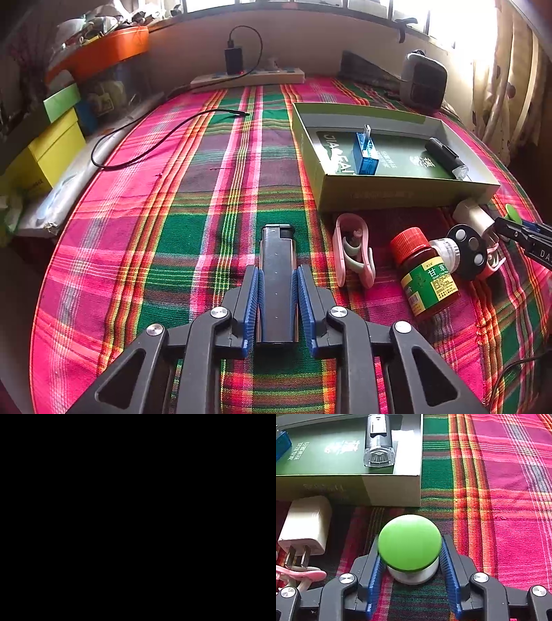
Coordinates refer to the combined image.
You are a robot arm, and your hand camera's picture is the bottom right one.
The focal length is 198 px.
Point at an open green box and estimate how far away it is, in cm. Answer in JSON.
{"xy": [316, 481], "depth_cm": 13.2}
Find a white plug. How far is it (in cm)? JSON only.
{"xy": [306, 526], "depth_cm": 11.7}
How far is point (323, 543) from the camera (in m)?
0.118
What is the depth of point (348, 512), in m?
0.150
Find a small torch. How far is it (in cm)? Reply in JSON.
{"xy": [379, 444], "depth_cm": 16.4}
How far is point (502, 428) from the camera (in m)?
0.214
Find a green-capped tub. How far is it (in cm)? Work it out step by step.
Position in the image: (410, 549)
Edges: (377, 543), (439, 555)
Apparent size = √((439 − 377)² + (555 − 543)²) = 63 px
True size ≈ 3.4 cm
Distance = focal length × true size ÷ apparent size = 198 × 3.4 ÷ 63 = 10.7 cm
